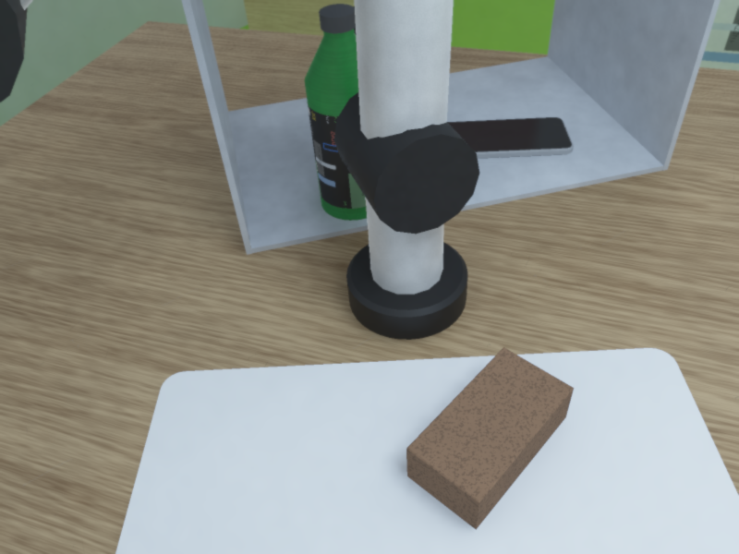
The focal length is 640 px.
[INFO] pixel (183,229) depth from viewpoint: 26 inches
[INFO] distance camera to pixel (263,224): 25 inches
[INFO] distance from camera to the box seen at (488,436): 16 inches
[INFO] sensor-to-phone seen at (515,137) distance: 28 inches
